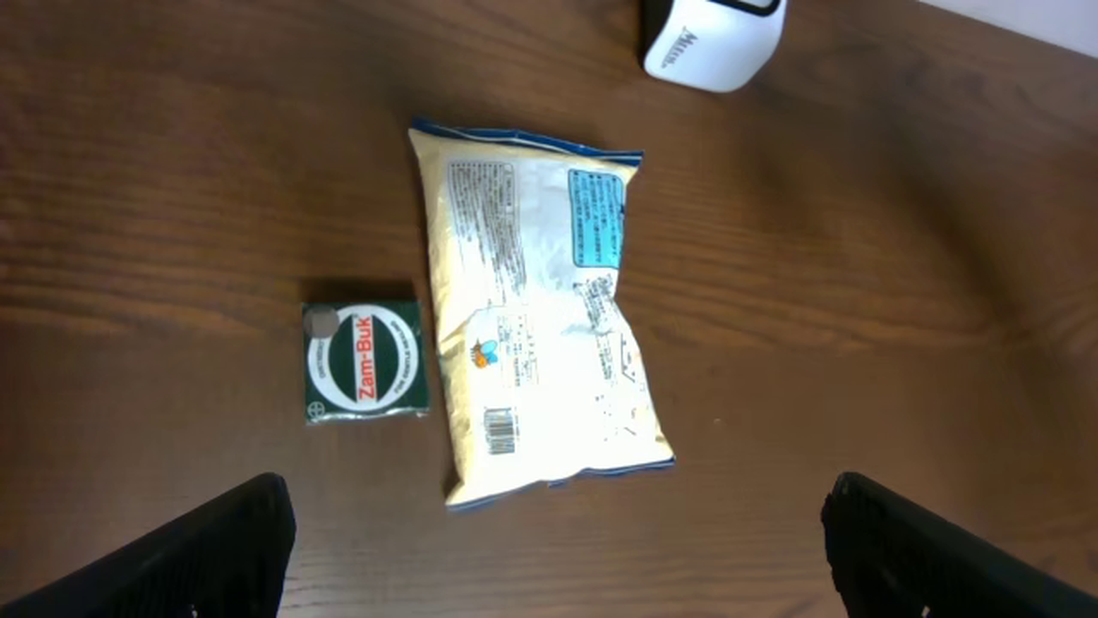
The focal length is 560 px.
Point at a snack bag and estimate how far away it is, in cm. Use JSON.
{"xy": [555, 421], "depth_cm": 30.5}
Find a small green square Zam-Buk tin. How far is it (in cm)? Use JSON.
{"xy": [364, 335], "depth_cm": 29.5}
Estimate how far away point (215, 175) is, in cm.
30.6
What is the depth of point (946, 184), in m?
0.518
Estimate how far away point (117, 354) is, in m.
0.277
